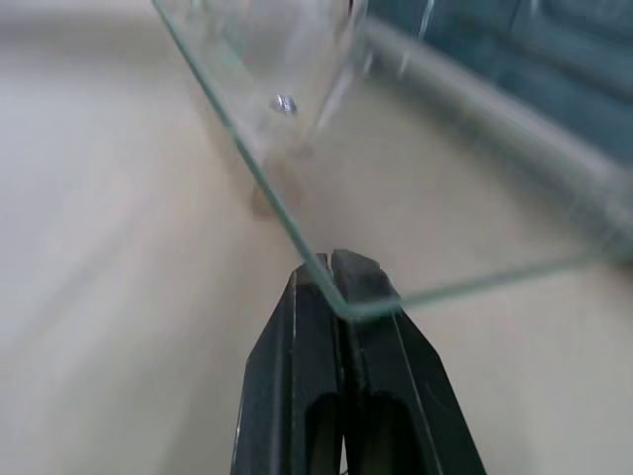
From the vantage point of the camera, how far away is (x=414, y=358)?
0.207 ft

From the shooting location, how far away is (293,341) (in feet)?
0.21

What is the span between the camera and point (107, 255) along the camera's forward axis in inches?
5.78

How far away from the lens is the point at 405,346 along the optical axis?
6.5 centimetres

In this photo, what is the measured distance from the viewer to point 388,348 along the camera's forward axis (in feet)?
0.21

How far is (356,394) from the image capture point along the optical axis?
0.06 m
